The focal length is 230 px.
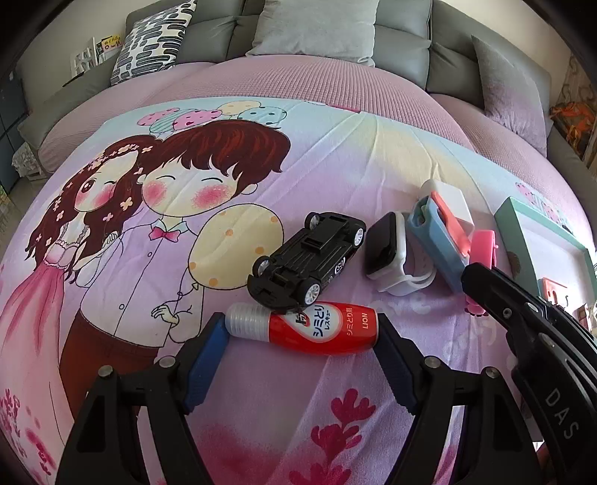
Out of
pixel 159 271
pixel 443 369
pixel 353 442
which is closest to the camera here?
pixel 443 369

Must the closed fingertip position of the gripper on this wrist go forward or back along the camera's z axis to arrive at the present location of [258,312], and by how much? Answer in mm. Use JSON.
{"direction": "back", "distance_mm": 24}

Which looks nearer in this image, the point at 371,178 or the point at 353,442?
the point at 353,442

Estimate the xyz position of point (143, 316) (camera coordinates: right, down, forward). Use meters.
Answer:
(-0.094, 0.036, 0.114)

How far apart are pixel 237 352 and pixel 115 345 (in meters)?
0.082

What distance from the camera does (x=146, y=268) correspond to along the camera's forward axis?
0.431 feet

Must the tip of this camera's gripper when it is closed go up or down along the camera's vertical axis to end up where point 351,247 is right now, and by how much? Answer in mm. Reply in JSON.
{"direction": "up", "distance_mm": 40}

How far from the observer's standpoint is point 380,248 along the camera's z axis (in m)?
0.131

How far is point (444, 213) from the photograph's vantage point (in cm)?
12.0

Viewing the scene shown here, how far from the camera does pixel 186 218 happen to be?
15.3cm

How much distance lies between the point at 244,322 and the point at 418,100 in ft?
1.771

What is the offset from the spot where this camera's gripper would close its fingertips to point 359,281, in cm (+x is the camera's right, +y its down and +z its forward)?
(3.8, -2.0, 0.6)

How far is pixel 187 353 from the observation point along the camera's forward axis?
0.079 metres

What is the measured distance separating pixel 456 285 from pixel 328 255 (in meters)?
0.088

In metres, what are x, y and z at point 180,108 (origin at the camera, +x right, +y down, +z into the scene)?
(-0.175, -0.224, 0.258)

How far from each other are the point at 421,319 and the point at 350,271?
0.056 meters

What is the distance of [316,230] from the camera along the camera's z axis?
127mm

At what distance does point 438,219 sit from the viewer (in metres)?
0.114

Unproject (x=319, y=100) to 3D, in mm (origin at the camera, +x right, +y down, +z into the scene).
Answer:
(35, -245, 298)

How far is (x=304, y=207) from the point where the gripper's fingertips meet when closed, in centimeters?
7.6

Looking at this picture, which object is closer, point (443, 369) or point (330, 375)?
point (443, 369)

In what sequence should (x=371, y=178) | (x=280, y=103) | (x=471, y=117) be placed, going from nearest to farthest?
(x=371, y=178), (x=280, y=103), (x=471, y=117)

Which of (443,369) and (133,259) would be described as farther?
(133,259)

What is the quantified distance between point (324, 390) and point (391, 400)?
0.039 metres

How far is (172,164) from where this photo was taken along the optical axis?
0.179m

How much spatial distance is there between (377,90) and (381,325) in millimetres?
466

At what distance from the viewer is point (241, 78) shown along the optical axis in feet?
1.169
